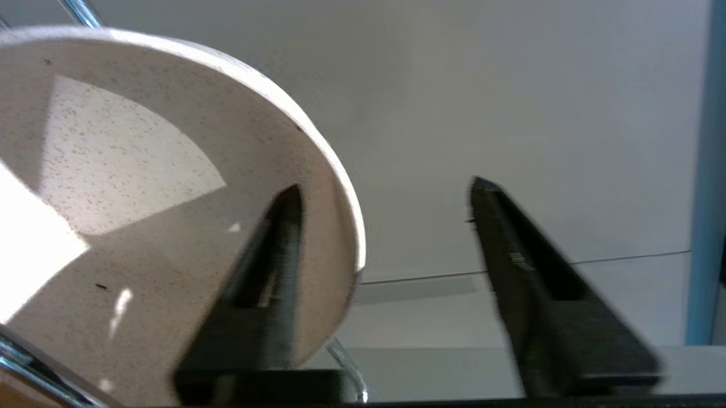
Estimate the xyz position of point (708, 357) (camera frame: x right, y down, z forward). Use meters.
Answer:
(0.282, 0.118, 0.294)

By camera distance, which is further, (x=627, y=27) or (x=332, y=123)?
(x=332, y=123)

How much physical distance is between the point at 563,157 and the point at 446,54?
0.315ft

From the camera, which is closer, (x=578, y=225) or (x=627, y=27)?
(x=627, y=27)

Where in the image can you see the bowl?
(142, 197)

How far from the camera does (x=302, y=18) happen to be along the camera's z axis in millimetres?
201

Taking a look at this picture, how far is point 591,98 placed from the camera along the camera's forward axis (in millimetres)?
195

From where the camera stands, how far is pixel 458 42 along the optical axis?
0.192m

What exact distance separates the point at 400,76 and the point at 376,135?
4.3 cm

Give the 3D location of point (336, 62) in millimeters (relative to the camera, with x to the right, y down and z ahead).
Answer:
(-14, -86, 214)

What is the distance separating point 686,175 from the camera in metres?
0.210

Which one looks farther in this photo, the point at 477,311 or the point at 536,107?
the point at 477,311

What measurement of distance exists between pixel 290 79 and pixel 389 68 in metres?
0.063

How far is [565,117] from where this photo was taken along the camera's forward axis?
0.672ft

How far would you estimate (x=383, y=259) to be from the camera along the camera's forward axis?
32.7 centimetres

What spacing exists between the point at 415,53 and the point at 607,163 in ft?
0.434

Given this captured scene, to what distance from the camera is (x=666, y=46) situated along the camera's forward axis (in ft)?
0.560

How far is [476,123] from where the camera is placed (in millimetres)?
220
